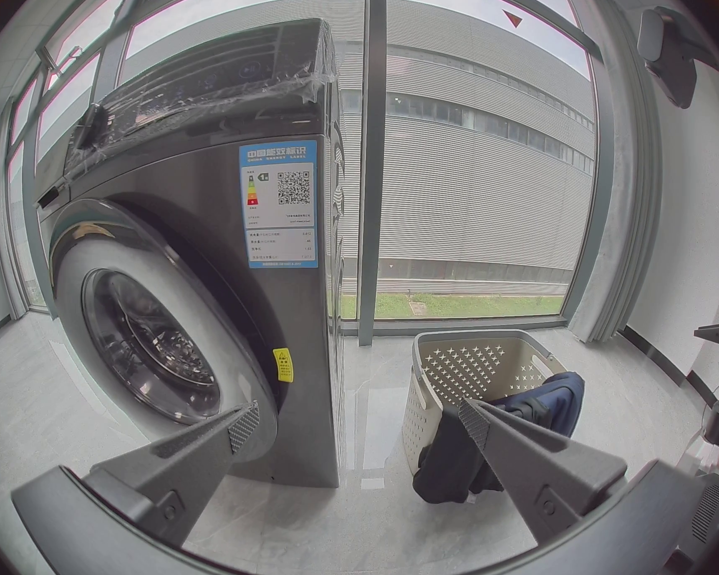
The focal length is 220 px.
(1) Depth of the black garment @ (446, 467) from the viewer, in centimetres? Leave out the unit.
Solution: 30.8
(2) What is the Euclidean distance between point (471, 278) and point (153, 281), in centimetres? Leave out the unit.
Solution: 123.5
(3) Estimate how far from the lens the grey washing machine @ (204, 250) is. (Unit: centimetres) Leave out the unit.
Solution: 18.3
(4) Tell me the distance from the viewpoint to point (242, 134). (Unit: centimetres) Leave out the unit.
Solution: 14.4
